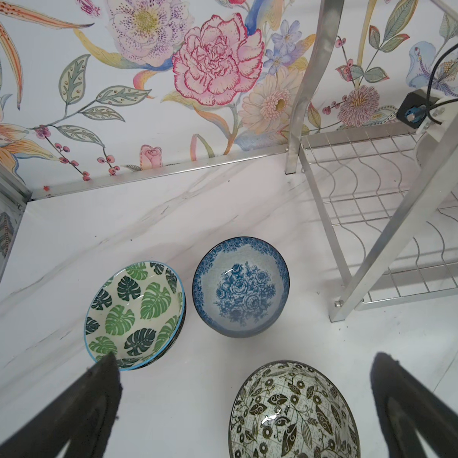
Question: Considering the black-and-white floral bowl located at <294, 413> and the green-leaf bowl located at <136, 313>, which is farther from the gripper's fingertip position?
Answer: the green-leaf bowl

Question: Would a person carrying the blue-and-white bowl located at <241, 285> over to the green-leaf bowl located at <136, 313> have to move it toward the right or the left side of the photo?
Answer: left

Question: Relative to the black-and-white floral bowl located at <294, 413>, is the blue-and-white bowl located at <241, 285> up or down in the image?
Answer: up

